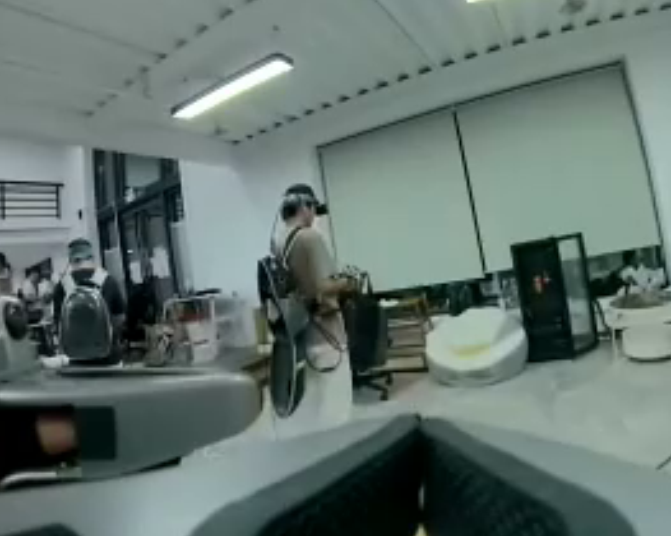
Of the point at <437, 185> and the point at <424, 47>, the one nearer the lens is the point at <424, 47>.
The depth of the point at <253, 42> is 8.4 ft.
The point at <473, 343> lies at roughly 10.1 ft from the camera.
